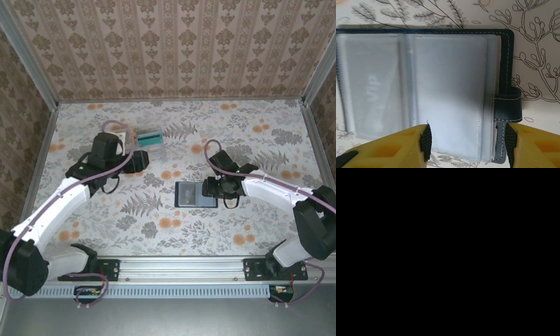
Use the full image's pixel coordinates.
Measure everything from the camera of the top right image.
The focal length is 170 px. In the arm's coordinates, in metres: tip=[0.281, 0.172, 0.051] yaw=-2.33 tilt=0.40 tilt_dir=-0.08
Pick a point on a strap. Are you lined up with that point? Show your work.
Strap: pixel (508, 104)
Where the gripper would land: (479, 108)
Error right in the image ≈ 0.022 m
Error up in the image ≈ 0.009 m
Image right, in the arm's axes = (cos(yaw), sin(yaw)) = (cos(-2.33), sin(-2.33)) = (-0.688, -0.725)
Image up, in the arm's axes = (-sin(yaw), cos(yaw)) = (0.725, -0.688)
Move = error right × image right + error up × image up = 0.022 × (-0.688, -0.725) + 0.009 × (0.725, -0.688) = (-0.009, -0.022) m
Goal = tip + move = (0.281, 0.172) + (-0.009, -0.022) = (0.272, 0.150) m
Distance to move = √((-0.009)² + (-0.022)²) = 0.024 m
Lined up (within 0.02 m)? 0.024 ≥ 0.02, so no
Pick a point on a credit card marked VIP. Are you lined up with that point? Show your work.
Credit card marked VIP: pixel (370, 89)
Where the gripper would land: (479, 108)
Error right in the image ≈ -0.093 m
Error up in the image ≈ 0.012 m
Image right, in the arm's axes = (cos(yaw), sin(yaw)) = (cos(-2.33), sin(-2.33)) = (-0.688, -0.725)
Image up, in the arm's axes = (-sin(yaw), cos(yaw)) = (0.725, -0.688)
Move = error right × image right + error up × image up = -0.093 × (-0.688, -0.725) + 0.012 × (0.725, -0.688) = (0.073, 0.059) m
Goal = tip + move = (0.281, 0.172) + (0.073, 0.059) = (0.354, 0.231) m
Distance to move = √(0.073² + 0.059²) = 0.094 m
Lined up (within 0.02 m)? 0.094 ≥ 0.02, so no
